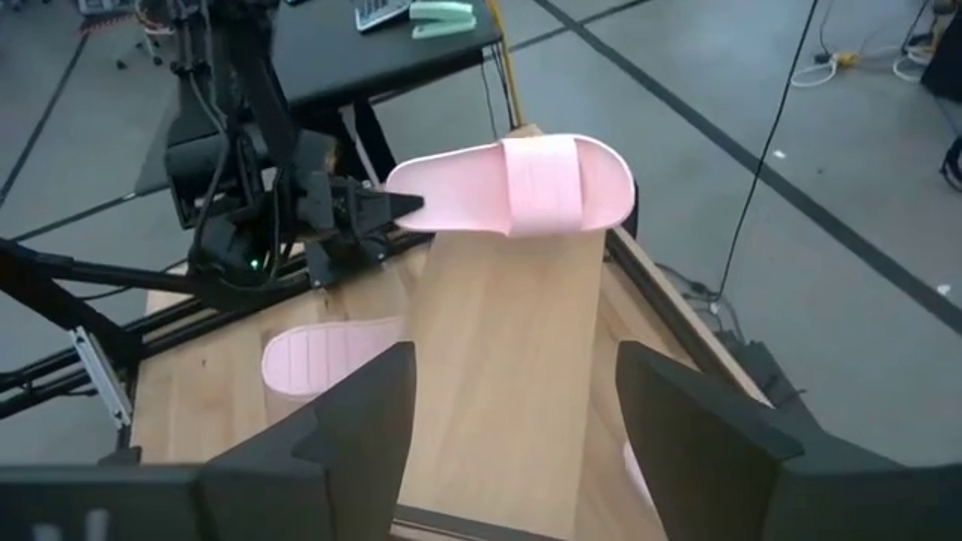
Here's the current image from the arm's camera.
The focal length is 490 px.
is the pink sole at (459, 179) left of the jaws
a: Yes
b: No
a
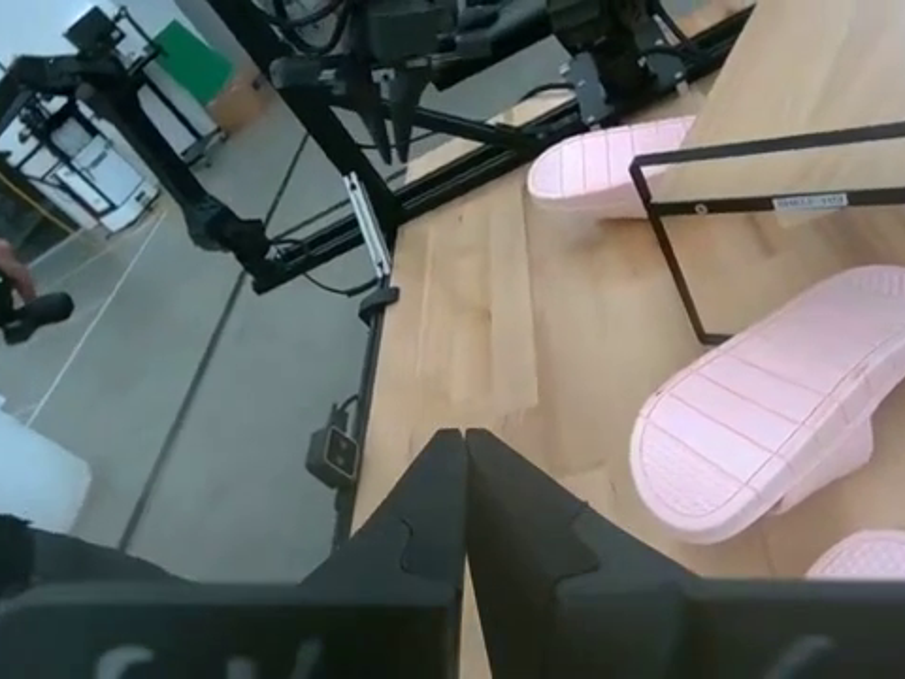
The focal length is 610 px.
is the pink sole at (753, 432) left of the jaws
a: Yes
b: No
b
